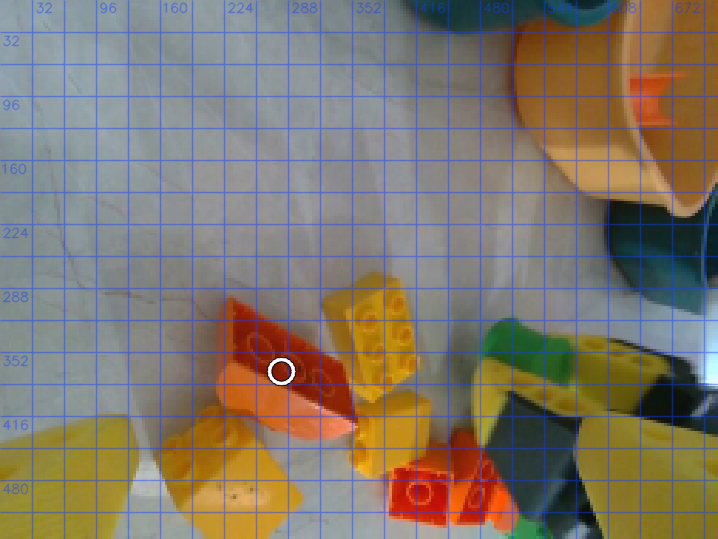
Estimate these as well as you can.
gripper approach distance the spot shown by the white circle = 6 cm
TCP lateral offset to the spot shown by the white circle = 3 cm left
